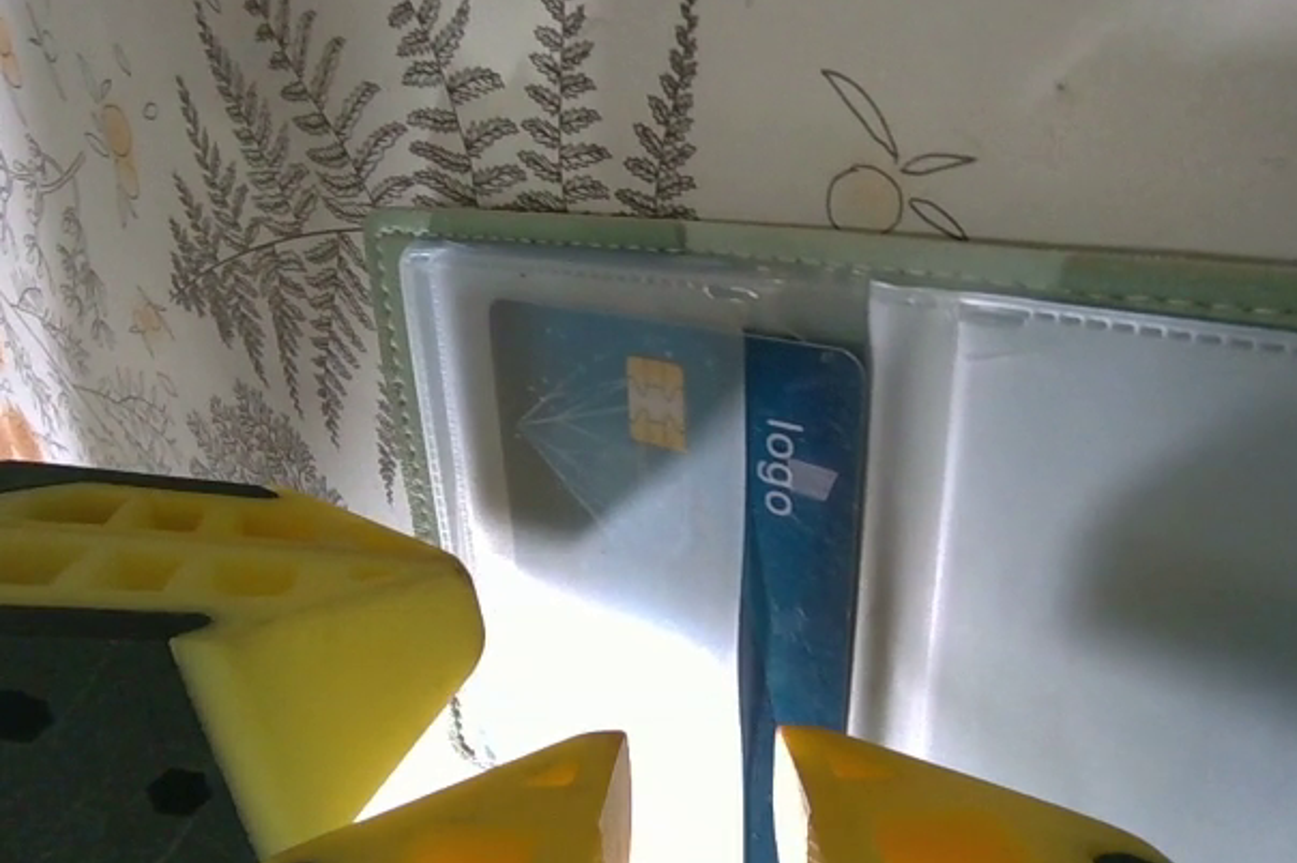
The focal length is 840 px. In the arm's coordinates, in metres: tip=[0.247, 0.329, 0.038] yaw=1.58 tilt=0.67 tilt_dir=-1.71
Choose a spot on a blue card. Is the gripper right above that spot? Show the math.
Blue card: pixel (804, 387)
Where the gripper would land: (805, 676)
Gap right in the image: about -0.002 m
Gap up in the image: about 0.039 m
Image right, in the arm's axes = (cos(yaw), sin(yaw)) = (cos(1.58), sin(1.58)) = (-0.009, 1.000)
Image up, in the arm's axes = (-sin(yaw), cos(yaw)) = (-1.000, -0.009)
Move = gap right * image right + gap up * image up = -0.002 * (-0.009, 1.000) + 0.039 * (-1.000, -0.009) = (-0.039, -0.002) m
Target = tip + move = (0.247, 0.329) + (-0.039, -0.002) = (0.208, 0.327) m
Length of the move = sqrt((-0.039)^2 + (-0.002)^2) = 0.039 m
Lined up (within 0.02 m)? 0.039 >= 0.02, so no
